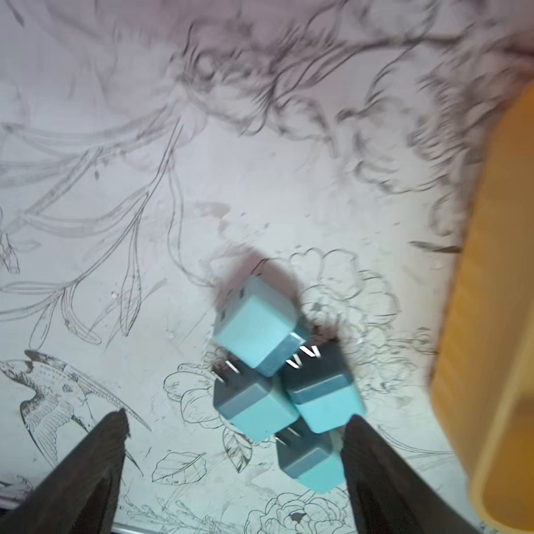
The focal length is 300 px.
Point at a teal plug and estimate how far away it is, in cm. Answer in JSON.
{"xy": [251, 401], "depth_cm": 19.1}
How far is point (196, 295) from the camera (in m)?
0.194
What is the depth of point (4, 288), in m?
0.195
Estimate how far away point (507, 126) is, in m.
0.144
